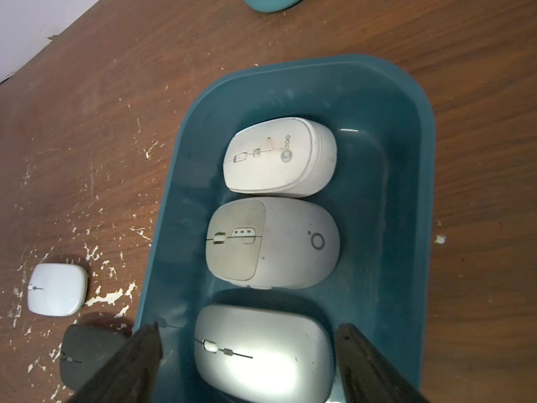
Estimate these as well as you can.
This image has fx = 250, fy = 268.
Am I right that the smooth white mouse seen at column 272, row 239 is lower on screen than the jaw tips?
no
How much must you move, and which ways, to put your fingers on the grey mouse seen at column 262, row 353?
0.5 inches right, then 2.9 inches down, then 1.7 inches forward
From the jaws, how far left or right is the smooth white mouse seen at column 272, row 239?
0.7 inches right
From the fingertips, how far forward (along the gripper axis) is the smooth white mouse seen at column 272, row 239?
3.0 inches
